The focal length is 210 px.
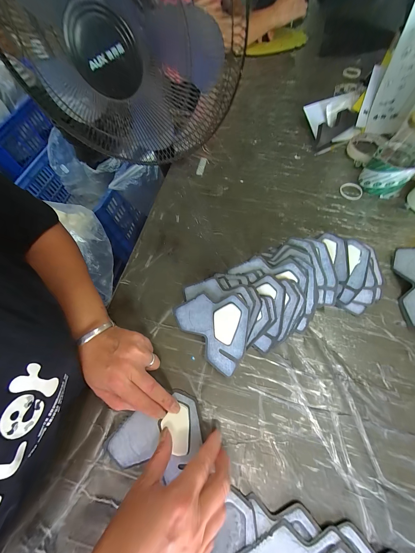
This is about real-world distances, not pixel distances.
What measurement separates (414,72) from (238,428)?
74.1 centimetres

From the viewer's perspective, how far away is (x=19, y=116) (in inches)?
41.10

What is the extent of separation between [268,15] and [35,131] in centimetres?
120.1

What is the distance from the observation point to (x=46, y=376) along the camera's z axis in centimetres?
19.5

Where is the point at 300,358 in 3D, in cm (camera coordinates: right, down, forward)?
(13.3, 11.8, 29.5)

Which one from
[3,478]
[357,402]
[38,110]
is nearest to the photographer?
[3,478]

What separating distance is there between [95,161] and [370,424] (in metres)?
1.057

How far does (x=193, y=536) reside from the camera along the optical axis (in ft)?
0.561

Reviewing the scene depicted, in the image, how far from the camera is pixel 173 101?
1.218ft

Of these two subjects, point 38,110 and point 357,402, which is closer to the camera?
point 357,402

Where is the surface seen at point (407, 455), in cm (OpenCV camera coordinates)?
(23.8, 21.2, 24.4)

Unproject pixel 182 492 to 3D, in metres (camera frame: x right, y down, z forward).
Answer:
(-0.022, 0.192, 0.182)

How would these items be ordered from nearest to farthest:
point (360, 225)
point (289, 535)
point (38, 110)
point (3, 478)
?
point (3, 478) → point (289, 535) → point (360, 225) → point (38, 110)

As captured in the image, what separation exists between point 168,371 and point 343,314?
0.921 ft

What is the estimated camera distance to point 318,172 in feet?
1.508

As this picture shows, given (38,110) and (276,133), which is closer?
(276,133)

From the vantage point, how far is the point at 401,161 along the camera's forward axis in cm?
39.2

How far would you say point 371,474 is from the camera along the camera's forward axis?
0.778ft

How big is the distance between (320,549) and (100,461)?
0.260 m

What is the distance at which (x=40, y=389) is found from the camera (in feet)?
0.624

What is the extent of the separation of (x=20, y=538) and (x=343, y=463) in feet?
1.240

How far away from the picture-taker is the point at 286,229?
1.305 ft

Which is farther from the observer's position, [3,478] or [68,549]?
[68,549]
